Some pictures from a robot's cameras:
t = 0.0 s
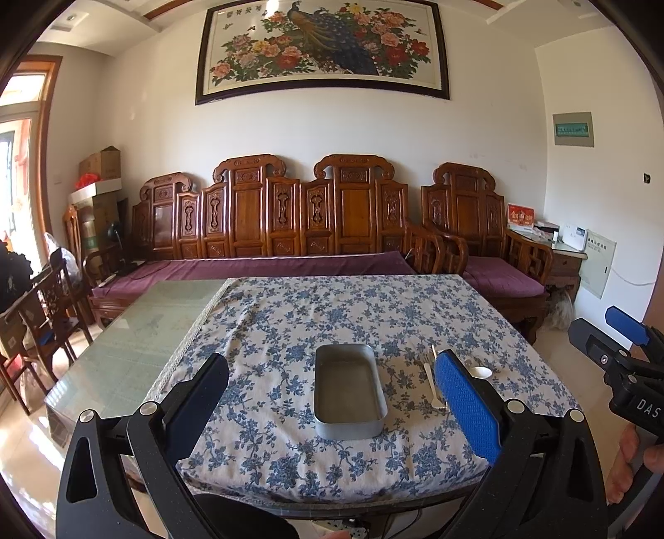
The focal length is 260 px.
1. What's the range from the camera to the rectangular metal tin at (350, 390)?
48.5 cm.
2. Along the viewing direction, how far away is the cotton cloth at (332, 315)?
75.1 cm.
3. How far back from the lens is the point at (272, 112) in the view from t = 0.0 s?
140.4 cm.
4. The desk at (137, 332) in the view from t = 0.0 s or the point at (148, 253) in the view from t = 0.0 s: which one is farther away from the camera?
The point at (148, 253) in the view from t = 0.0 s.
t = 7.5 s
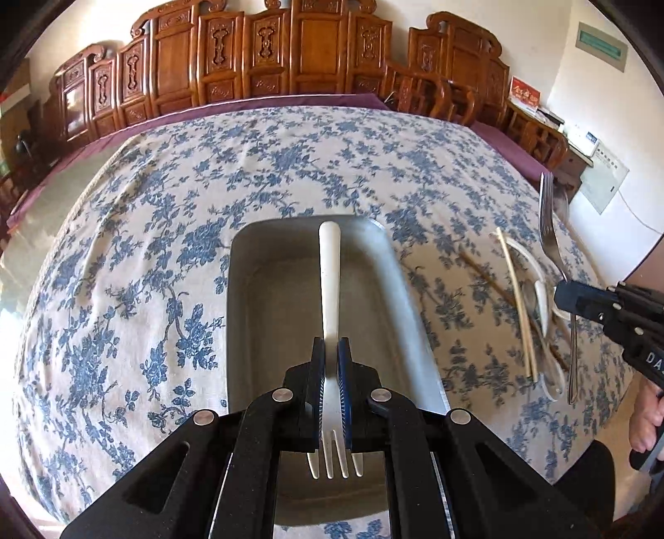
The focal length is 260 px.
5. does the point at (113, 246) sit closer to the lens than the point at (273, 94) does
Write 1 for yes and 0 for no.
1
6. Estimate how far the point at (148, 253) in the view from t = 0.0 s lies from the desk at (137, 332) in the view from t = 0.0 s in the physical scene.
132.8 cm.
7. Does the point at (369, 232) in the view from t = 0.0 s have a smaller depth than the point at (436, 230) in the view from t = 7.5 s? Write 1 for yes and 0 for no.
0
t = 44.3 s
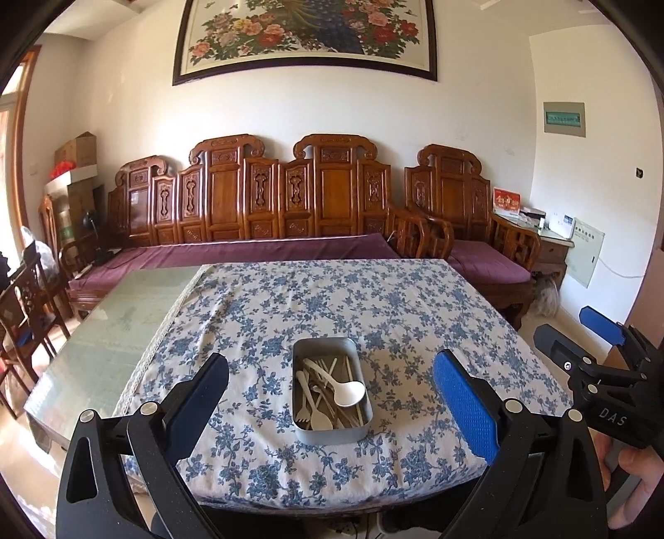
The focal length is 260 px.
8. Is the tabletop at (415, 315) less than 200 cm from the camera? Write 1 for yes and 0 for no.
1
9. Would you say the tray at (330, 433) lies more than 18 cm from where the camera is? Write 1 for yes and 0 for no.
1
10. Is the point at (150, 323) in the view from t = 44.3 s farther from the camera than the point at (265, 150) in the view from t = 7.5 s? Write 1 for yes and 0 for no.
1
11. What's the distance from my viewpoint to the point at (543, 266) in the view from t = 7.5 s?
28.1 cm.
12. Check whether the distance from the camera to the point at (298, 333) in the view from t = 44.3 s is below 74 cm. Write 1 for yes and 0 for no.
1
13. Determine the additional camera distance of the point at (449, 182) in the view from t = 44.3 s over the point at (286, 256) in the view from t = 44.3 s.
23.9 cm.
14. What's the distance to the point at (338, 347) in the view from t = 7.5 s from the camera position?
11.5 cm.
